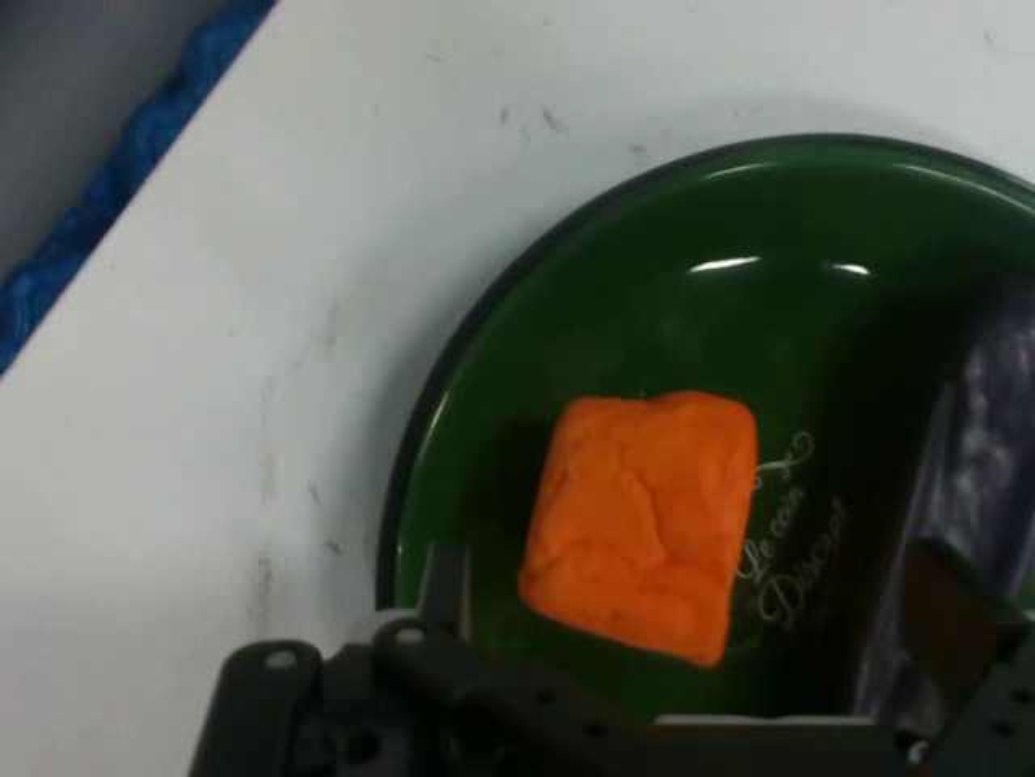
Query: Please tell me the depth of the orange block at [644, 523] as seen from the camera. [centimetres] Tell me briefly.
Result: The depth of the orange block at [644, 523] is 21.8cm.
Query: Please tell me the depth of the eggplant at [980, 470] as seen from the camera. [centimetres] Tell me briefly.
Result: The depth of the eggplant at [980, 470] is 23.4cm.
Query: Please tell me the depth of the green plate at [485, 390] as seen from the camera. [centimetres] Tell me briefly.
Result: The depth of the green plate at [485, 390] is 25.8cm.
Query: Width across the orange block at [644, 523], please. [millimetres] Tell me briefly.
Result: The width across the orange block at [644, 523] works out to 47mm.
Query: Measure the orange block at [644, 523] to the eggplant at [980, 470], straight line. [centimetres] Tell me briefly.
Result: As the crow flies, the orange block at [644, 523] to the eggplant at [980, 470] is 8.3cm.
